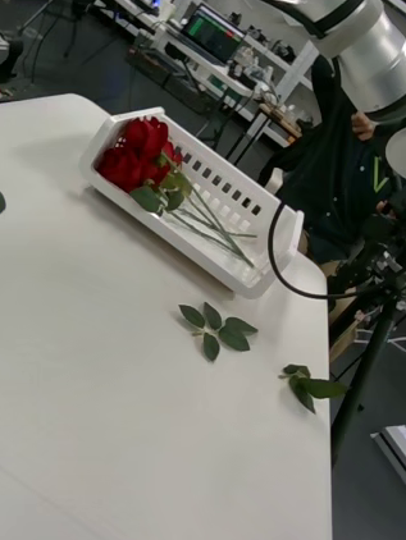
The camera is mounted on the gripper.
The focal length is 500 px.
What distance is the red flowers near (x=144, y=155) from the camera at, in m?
about 0.83 m
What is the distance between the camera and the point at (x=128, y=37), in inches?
about 220 in
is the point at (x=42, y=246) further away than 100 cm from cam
no
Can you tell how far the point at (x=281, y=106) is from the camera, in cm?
about 312 cm
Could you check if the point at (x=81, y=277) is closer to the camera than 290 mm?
no
